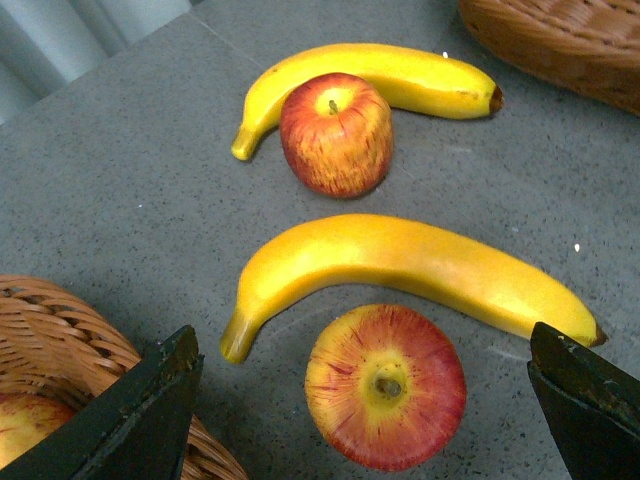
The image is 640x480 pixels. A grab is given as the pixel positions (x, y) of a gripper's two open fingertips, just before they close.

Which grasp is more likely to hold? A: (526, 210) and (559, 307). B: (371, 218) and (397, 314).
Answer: B

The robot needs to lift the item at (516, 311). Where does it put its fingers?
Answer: [[384, 324], [386, 211]]

